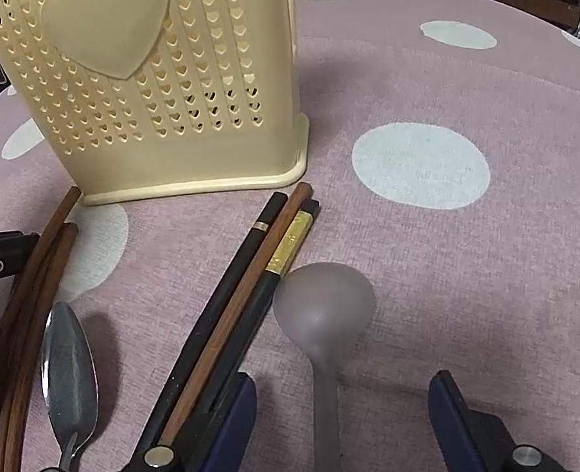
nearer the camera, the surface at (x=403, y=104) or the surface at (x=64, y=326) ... The surface at (x=64, y=326)
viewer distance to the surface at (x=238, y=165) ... 183 millimeters
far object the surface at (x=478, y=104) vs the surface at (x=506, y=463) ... The surface at (x=478, y=104)
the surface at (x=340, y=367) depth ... 128 millimeters
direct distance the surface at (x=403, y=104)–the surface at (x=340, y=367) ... 166 millimeters
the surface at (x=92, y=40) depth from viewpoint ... 128 millimeters
